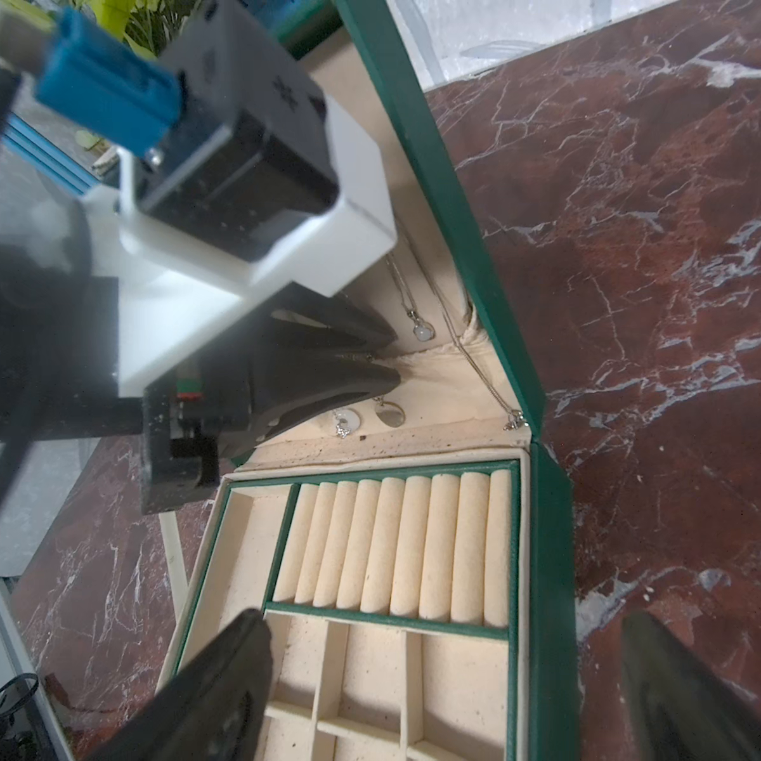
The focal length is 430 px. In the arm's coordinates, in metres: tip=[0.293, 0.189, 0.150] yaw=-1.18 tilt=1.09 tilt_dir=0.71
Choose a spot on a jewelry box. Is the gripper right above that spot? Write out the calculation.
Jewelry box: at (549, 559)
Going straight down, the gripper lands at: (601, 645)
Offset right in the image ≈ -0.008 m
Offset up in the image ≈ 0.029 m
Image right, in the arm's axes = (cos(yaw), sin(yaw)) = (cos(-1.18), sin(-1.18)) = (0.381, -0.925)
Image up, in the arm's axes = (-sin(yaw), cos(yaw)) = (0.925, 0.381)
Move = offset right × image right + offset up × image up = -0.008 × (0.381, -0.925) + 0.029 × (0.925, 0.381) = (0.024, 0.018) m
Goal = tip + move = (0.293, 0.189) + (0.024, 0.018) = (0.317, 0.207) m
Length of the move = √(0.024² + 0.018²) = 0.030 m
Lined up (within 0.02 m)? 0.030 ≥ 0.02, so no
